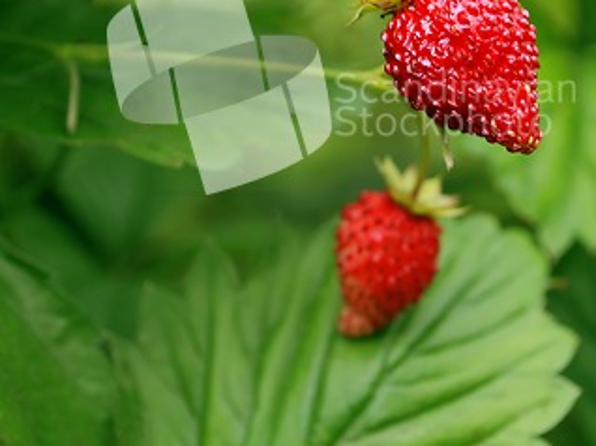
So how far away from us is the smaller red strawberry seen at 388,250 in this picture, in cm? ~19.3 cm.
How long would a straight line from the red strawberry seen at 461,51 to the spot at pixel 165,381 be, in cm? ~5.2 cm.
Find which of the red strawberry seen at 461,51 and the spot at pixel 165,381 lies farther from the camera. The spot at pixel 165,381.
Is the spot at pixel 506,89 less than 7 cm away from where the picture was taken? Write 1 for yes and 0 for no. 0
